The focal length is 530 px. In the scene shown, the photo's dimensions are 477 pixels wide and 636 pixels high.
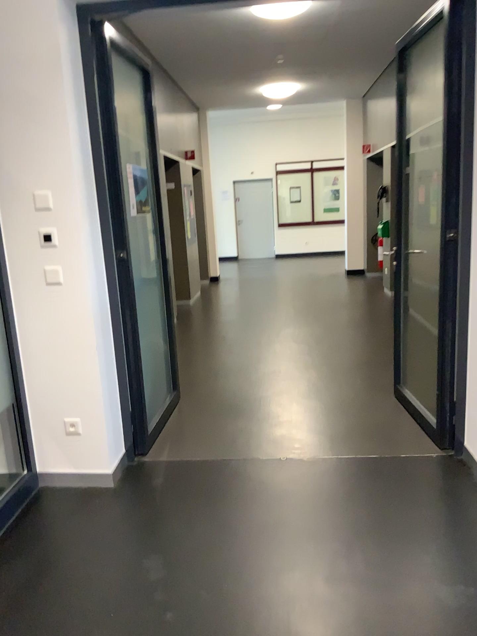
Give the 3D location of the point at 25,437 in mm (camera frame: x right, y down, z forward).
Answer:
(-1150, 649, 2840)

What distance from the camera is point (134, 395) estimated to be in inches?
121

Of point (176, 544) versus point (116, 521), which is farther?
point (116, 521)

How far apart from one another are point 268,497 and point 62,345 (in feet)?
4.24

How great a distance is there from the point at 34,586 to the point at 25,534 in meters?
0.38

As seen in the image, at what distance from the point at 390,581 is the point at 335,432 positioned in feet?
4.39

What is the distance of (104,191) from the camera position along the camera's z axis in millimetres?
2787

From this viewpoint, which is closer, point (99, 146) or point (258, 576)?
point (258, 576)

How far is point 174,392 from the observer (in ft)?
13.3

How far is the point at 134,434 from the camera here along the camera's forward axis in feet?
10.3

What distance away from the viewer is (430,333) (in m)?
3.42

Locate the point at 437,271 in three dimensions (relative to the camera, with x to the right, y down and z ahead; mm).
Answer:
(1141, -261, 3059)

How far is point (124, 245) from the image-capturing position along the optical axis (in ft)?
9.54

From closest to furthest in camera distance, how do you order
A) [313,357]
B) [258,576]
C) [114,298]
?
[258,576], [114,298], [313,357]

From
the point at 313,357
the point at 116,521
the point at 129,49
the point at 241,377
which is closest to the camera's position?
the point at 116,521

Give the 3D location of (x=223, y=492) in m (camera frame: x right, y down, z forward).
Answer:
(-0.08, 0.90, 2.71)

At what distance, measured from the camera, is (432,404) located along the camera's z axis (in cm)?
325

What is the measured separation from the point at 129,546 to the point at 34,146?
1.88 metres

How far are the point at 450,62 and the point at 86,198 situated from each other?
194 cm

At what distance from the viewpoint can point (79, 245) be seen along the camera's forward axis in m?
2.59

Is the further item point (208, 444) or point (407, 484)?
point (208, 444)

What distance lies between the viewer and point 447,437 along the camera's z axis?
2.97m

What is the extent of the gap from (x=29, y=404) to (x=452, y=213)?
241 cm
